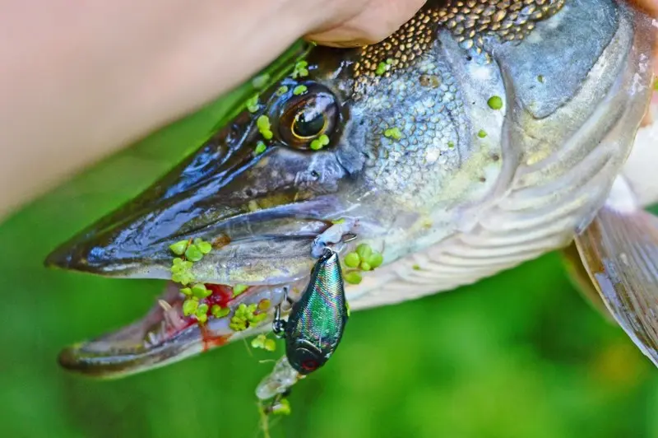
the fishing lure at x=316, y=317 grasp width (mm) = 23
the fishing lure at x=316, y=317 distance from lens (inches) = 11.4
